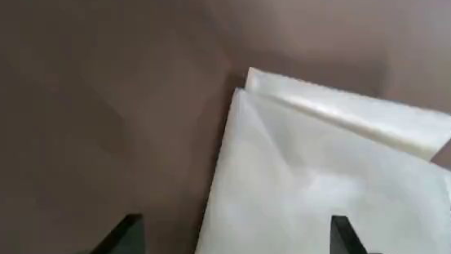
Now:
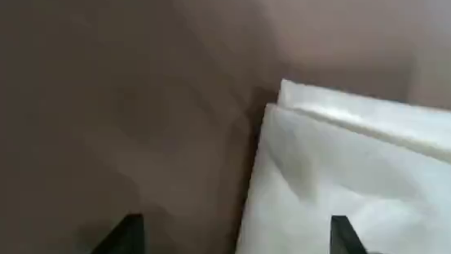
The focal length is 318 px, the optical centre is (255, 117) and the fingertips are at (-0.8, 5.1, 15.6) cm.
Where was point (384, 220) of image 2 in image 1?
[332, 194]
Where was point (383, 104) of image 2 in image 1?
[343, 94]
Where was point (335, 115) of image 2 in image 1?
[298, 102]
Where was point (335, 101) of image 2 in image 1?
[299, 90]
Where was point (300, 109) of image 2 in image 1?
[266, 95]
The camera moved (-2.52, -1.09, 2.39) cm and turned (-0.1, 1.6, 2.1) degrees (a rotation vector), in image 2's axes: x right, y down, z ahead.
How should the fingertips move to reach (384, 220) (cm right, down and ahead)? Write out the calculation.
In image 1: (332, 194)
Lens distortion: small
Corrected for the turn = (332, 194) rotated by (0.1, -1.6, -2.1) degrees = (325, 190)
Parallax in x = 325 - 384 = -59 px
Pixels from centre = 325 - 255 = 70 px
Depth = (focal length * move right - pixels from centre * move ahead) / parallax = (318 * (-2.52) - 70 * 2.39) / (-59) = (-801.36 - 167.3) / (-59) = -968.66 / (-59) = 16.4 cm
Right of the camera = (x - centre x) * depth / focal length = (384 - 255) * 16.4 / 318 = 6.7 cm
Down from the camera = (y - centre y) * depth / focal length = (220 - 117) * 16.4 / 318 = 5.3 cm
From the fingertips = (right, down, depth) - fingertips = (6.7, 5.3, 16.4) - (-0.8, 5.1, 15.6) = (7.5, 0.2, 0.8) cm
Would closing now pinch that exact spot? no
